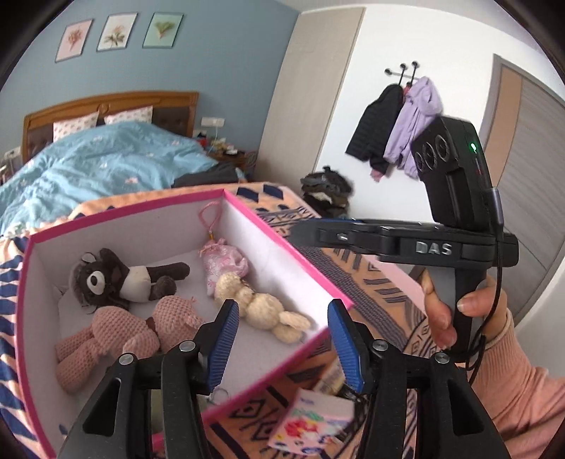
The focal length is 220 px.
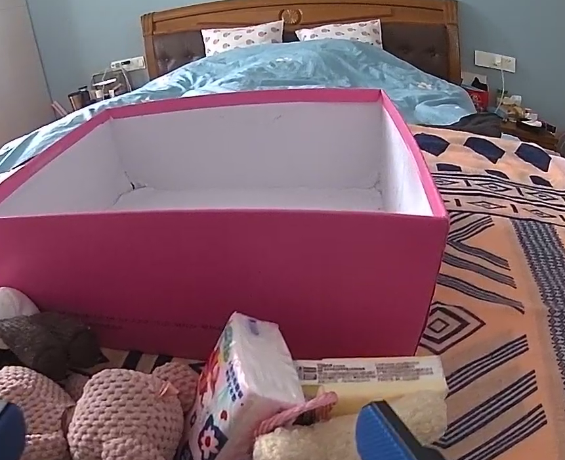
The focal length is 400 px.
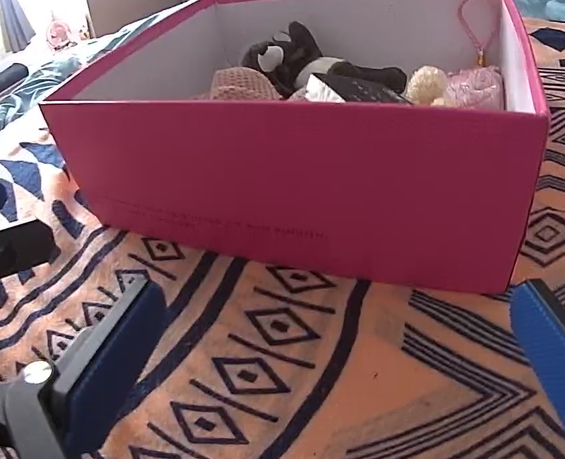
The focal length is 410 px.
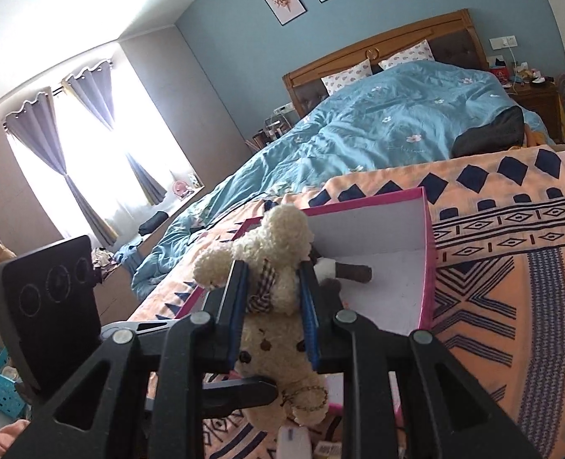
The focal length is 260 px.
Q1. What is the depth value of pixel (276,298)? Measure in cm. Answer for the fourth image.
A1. Around 11.9 centimetres

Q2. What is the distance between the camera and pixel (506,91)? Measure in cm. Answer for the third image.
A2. Around 25.6 centimetres

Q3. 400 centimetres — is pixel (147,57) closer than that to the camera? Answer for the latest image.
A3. Yes

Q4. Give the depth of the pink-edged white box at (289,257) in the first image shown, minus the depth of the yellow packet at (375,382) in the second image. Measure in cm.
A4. 8.0 centimetres

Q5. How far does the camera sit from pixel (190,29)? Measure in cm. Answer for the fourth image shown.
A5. Around 215.3 centimetres

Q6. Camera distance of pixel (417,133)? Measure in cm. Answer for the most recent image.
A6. Around 85.8 centimetres

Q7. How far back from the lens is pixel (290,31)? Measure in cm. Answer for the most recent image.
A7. Around 176.2 centimetres

